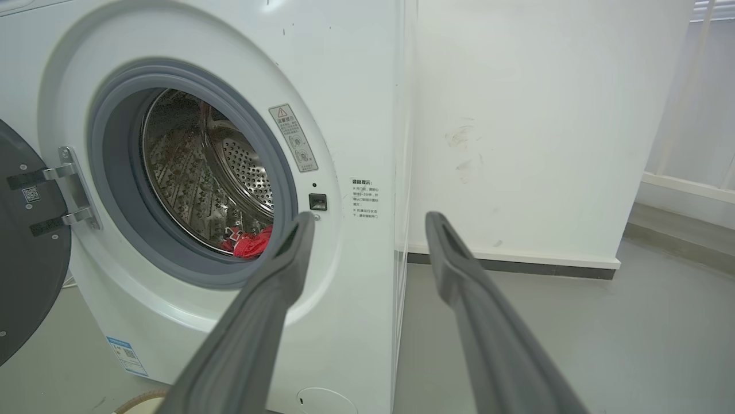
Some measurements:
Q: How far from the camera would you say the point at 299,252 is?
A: 9.1 centimetres
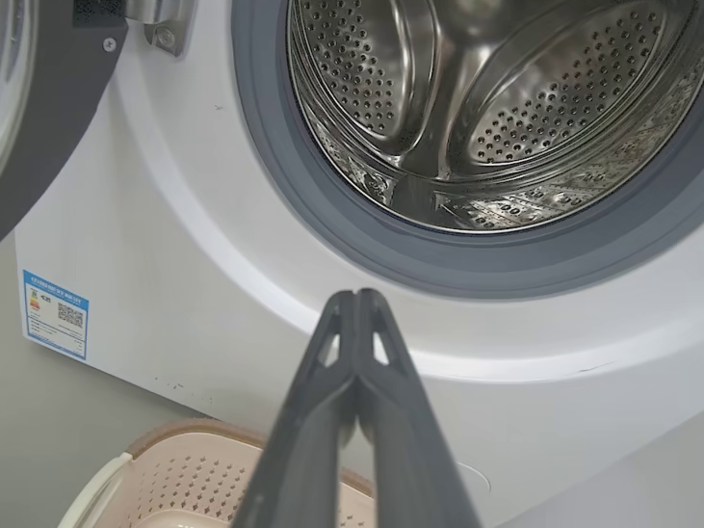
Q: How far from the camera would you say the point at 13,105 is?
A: 15.8 centimetres
